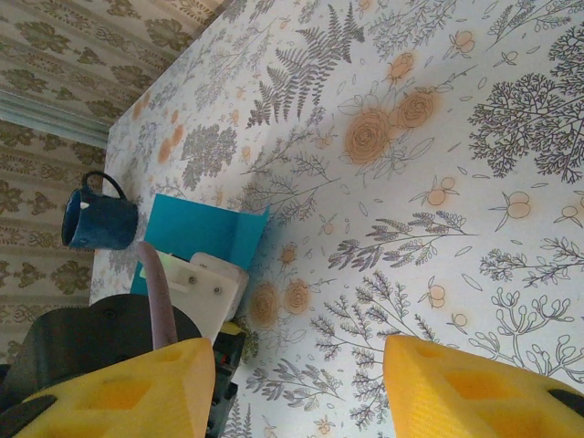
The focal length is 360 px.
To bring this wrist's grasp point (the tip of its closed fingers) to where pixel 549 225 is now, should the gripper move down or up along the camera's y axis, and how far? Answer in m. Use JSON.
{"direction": "up", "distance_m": 0.032}

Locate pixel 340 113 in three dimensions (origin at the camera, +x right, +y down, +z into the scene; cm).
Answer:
(3.9, -8.8, 30.0)

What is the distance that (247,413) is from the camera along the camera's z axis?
1.042ft

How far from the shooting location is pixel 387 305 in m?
0.240

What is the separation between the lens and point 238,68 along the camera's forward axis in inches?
16.85

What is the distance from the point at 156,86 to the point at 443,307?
587 millimetres

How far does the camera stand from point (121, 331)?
0.154 meters

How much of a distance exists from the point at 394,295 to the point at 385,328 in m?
0.024

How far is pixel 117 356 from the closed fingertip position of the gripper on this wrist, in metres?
0.090

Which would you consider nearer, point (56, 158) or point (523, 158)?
point (523, 158)

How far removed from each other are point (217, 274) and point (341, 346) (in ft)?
0.342

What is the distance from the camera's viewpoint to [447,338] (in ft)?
0.688

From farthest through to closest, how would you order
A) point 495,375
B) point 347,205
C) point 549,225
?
1. point 347,205
2. point 549,225
3. point 495,375

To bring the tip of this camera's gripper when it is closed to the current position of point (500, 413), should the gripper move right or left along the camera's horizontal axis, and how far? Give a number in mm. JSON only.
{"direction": "right", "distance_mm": 32}

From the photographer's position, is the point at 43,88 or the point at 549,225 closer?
the point at 549,225

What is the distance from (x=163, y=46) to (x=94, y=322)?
21.88 inches

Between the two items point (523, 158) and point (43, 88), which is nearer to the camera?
point (523, 158)

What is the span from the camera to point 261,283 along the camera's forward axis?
1.097ft

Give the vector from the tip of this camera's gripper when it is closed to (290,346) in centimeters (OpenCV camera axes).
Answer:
(-0.5, 7.0, 20.2)

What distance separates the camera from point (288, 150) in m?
0.339

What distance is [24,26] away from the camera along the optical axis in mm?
535

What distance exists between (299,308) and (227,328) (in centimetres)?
6.9

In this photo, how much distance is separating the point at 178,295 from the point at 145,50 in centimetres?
50.6

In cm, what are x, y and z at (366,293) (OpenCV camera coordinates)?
(5.1, 5.3, 25.3)

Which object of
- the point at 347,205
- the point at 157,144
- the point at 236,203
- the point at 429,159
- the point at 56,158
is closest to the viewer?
the point at 429,159

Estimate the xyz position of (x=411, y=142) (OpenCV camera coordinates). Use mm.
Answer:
(81, -53, 249)

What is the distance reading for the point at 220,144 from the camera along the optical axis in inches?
16.84
